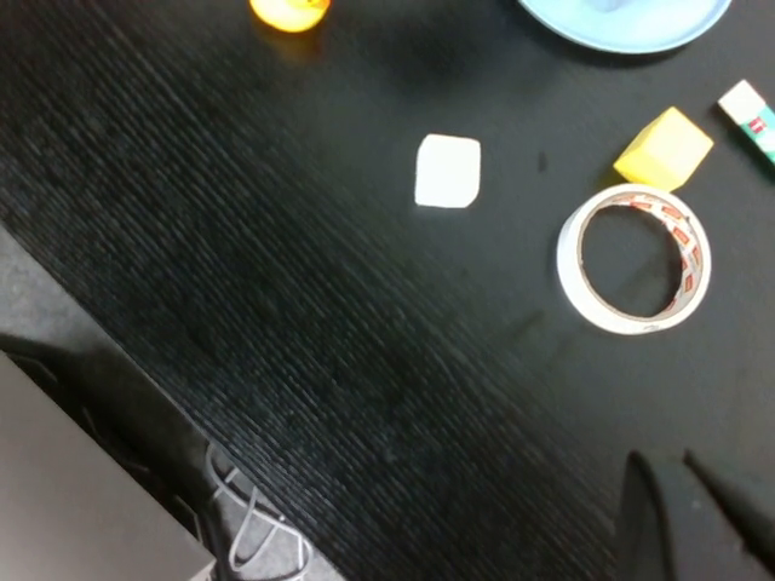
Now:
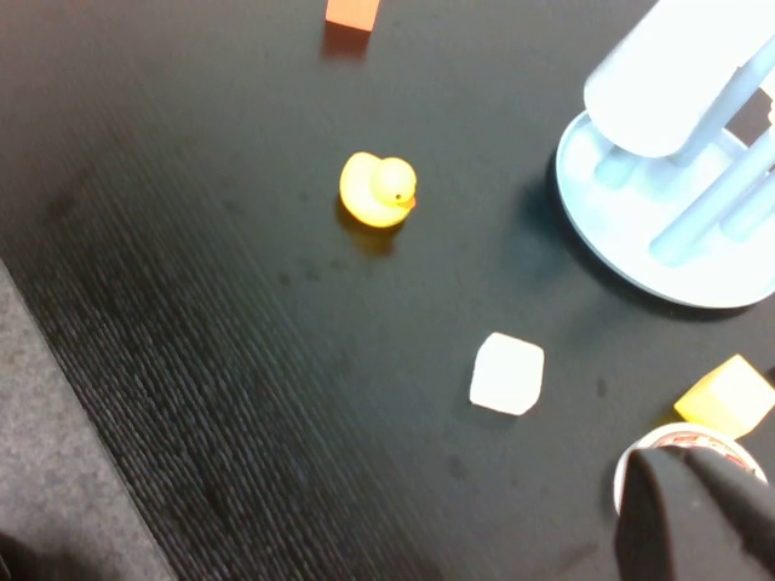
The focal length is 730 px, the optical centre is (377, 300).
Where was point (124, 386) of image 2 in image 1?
[88, 255]
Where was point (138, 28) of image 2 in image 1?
out of view
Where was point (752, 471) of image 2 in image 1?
[687, 219]
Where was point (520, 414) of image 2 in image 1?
[465, 206]
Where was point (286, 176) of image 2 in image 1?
out of view
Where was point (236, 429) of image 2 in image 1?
[202, 274]
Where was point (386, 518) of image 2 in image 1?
[354, 325]
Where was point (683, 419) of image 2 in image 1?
[622, 179]
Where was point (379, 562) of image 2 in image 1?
[353, 363]
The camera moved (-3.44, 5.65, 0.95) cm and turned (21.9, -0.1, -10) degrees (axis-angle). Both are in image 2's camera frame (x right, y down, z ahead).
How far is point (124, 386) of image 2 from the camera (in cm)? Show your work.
Same point in image 1: (88, 255)
Lens distortion: small
With the camera's turn undone = (88, 255) rotated by (-21.9, 0.1, 10) degrees = (66, 488)
Shift in y = 488 - 386 = 102 px
Pixels from centre = 488 - 300 = 188 px
Depth = (focal length * move down - pixels from centre * move ahead) / shift = (730 * 5.65 - 188 * 0.95) / 102 = (4124.5 - 178.6) / 102 = 3945.9 / 102 = 38.7 cm
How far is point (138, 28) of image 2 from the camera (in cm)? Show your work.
Same point in image 1: out of view, so can't triangulate
Estimated depth ~ 50.3 cm
